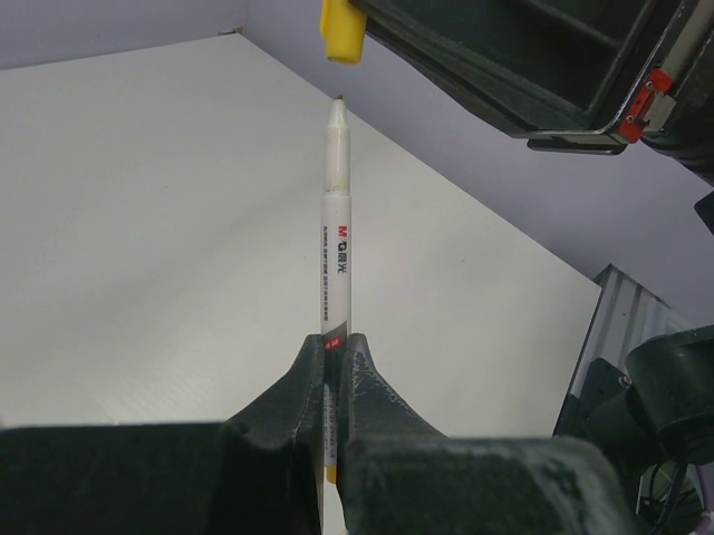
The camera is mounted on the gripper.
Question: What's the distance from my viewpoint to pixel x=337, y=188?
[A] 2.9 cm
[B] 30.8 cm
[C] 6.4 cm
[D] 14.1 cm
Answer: D

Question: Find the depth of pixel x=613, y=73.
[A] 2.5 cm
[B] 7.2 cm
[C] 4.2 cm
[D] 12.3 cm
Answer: D

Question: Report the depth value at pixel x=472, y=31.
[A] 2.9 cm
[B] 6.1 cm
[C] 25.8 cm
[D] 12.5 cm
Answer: D

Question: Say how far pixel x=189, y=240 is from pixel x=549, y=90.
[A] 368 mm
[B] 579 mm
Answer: A

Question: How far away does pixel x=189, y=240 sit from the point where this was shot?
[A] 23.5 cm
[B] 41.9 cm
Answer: B

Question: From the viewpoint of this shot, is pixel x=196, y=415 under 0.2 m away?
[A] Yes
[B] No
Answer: B

